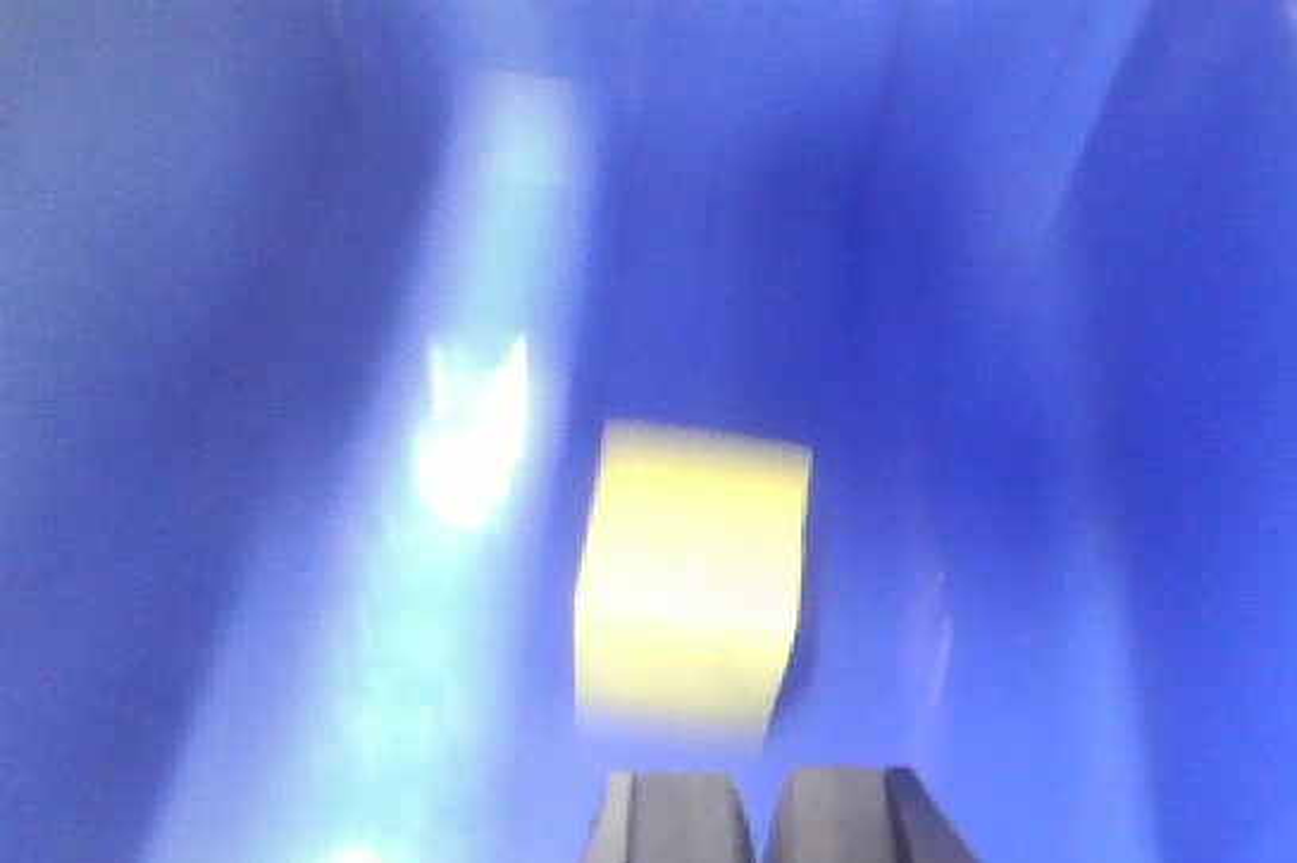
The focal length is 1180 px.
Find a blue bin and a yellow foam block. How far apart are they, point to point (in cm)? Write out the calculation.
Blue bin: at (215, 597), depth ≈ 35.5 cm
Yellow foam block: at (690, 575), depth ≈ 31.9 cm
Offset across the image ≈ 14.4 cm
Depth offset = 35.5 - 31.9 = 3.6 cm
Straight-line distance = √(offset across the image² + depth offset²) = √(14.4² + 3.6²) = 14.8 cm
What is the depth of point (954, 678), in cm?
37.0
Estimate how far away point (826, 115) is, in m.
0.468
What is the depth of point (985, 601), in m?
0.388
